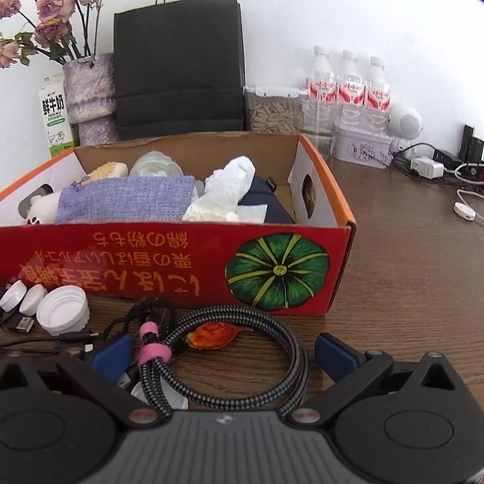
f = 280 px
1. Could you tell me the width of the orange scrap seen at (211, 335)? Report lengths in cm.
1.6 cm
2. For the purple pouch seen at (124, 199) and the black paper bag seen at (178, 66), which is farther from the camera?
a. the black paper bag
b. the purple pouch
a
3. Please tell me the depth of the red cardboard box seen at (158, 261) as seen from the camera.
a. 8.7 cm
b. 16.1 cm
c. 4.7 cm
b
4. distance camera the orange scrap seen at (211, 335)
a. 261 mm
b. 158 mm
b
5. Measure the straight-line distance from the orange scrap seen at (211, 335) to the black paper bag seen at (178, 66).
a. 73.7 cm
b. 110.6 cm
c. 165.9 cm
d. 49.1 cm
d
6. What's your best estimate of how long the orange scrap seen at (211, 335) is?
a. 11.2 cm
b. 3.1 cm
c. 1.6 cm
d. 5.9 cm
b
